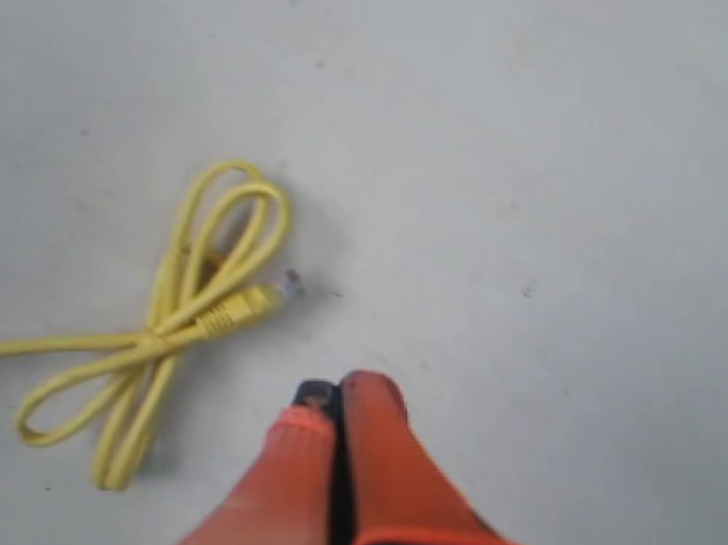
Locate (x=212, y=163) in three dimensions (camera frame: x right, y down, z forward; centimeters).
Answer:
(-5.4, -3.9, 25.5)

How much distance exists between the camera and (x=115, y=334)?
0.256 metres

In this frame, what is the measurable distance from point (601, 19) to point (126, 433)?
236mm

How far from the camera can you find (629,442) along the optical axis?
1.056ft

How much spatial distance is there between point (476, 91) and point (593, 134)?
52 mm

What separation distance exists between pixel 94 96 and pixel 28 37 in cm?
2.7

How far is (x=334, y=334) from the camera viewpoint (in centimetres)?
28.0

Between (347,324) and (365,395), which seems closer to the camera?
(365,395)

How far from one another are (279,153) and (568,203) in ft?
0.387

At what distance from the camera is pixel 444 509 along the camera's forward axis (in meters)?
0.081

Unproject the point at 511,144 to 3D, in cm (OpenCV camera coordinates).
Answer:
(5.7, -5.0, 28.0)

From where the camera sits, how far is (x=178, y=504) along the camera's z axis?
0.921ft

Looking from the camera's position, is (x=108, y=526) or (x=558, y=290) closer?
(x=108, y=526)

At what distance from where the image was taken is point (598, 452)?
0.319 m

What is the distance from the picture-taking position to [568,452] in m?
0.316

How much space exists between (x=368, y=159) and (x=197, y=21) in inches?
3.06

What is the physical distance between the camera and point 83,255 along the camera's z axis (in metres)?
0.253

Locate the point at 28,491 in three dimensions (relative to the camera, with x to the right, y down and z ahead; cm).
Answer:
(-12.3, 8.0, 26.7)

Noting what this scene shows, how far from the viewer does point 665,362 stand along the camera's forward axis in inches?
12.50

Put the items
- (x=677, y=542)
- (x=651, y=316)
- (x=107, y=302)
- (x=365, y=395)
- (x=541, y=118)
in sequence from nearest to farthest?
1. (x=365, y=395)
2. (x=107, y=302)
3. (x=541, y=118)
4. (x=651, y=316)
5. (x=677, y=542)

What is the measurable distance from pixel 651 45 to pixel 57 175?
8.99 inches

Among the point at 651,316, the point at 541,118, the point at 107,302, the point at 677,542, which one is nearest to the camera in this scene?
the point at 107,302
